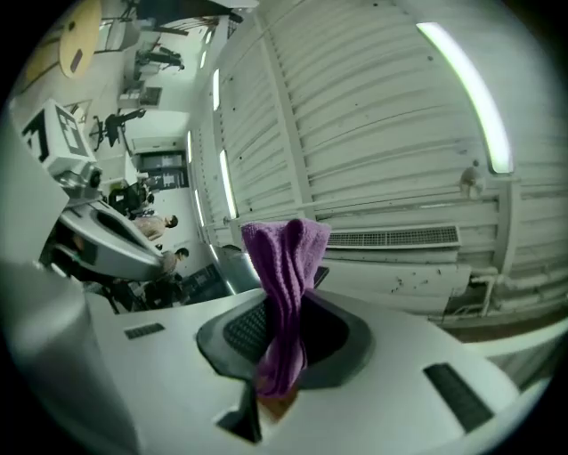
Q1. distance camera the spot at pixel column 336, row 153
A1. 121.1 centimetres

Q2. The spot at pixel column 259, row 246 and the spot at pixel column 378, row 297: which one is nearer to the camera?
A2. The spot at pixel column 259, row 246

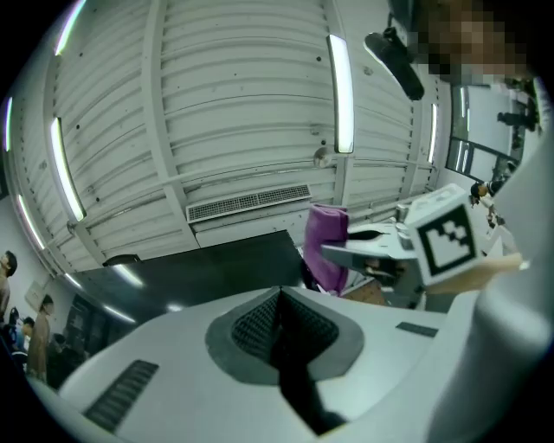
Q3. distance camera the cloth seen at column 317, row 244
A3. 19.9 centimetres

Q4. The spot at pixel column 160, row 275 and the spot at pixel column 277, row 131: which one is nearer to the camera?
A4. The spot at pixel column 160, row 275

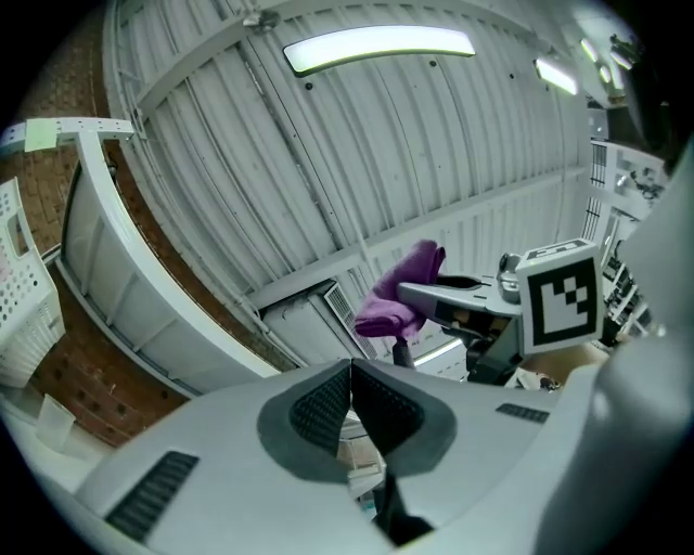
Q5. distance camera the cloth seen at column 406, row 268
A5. 18.9 centimetres

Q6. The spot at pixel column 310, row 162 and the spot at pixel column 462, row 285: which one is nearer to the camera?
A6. The spot at pixel column 462, row 285

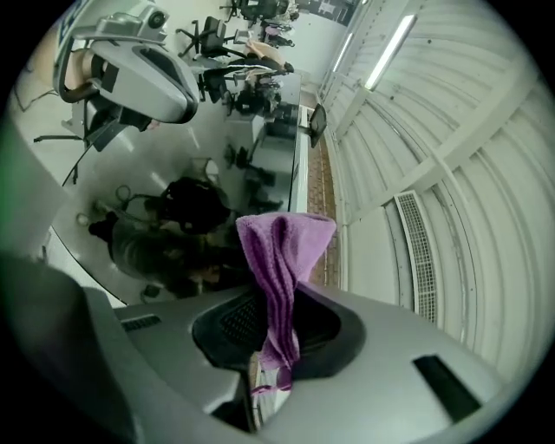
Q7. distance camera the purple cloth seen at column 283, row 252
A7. 8.5 centimetres

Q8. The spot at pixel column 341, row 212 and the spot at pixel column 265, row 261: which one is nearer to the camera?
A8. The spot at pixel column 265, row 261

